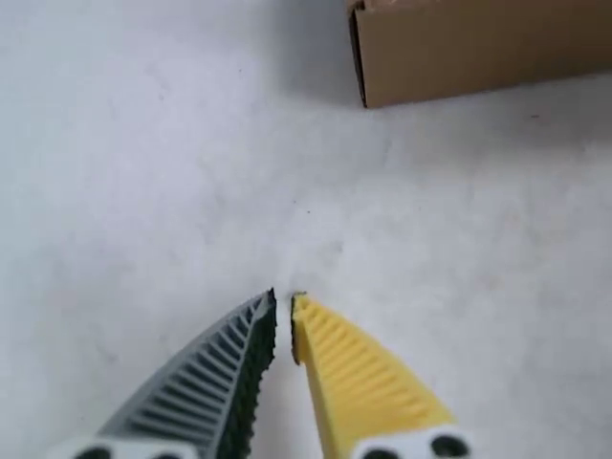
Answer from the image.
is pixel (62, 428) behind pixel (56, 133) depth-wise
Return JSON. Answer: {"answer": false}
How far does pixel (345, 443) sit from pixel (56, 133), in inches? A rough figure will do. Return JSON. Answer: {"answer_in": 8}
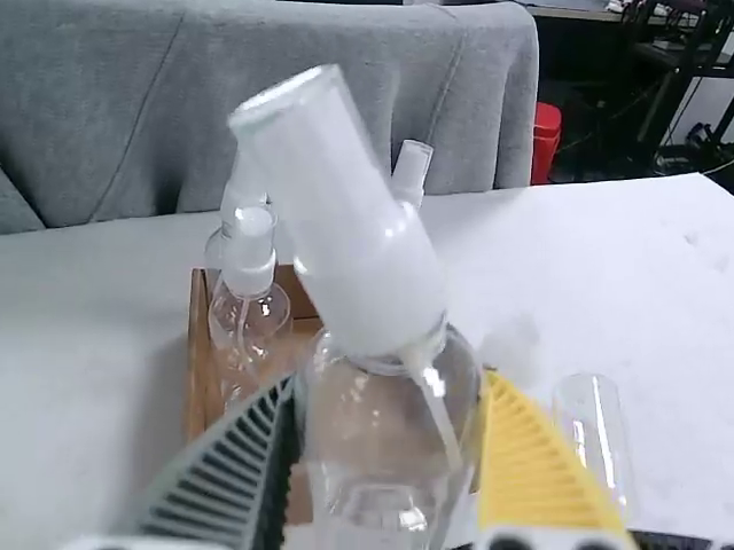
is pixel (522, 188) behind pixel (63, 370) depth-wise
Return JSON. Answer: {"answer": true}
How far does pixel (341, 447) sit from pixel (63, 370), in inches? A rough figure will do. Return JSON. Answer: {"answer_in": 12}
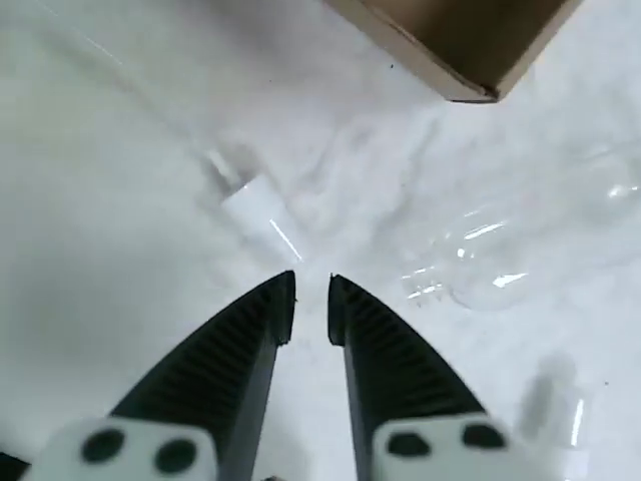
is pixel (242, 214) behind pixel (547, 28) depth-wise
Return JSON. Answer: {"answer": true}
How far does pixel (349, 113) sit from pixel (68, 405), in inches? A rough figure will do. Return JSON. Answer: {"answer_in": 8}
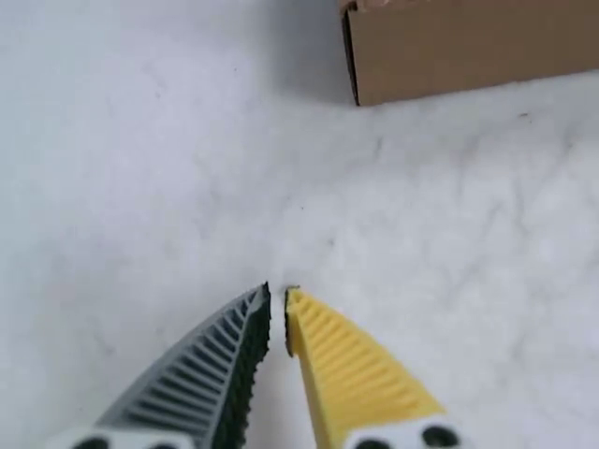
is pixel (243, 330) behind pixel (107, 341) depth-wise
Return JSON. Answer: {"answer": false}
How far does pixel (370, 205) sit from pixel (107, 341), in inches? A rough figure will do. Return JSON. Answer: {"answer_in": 5}
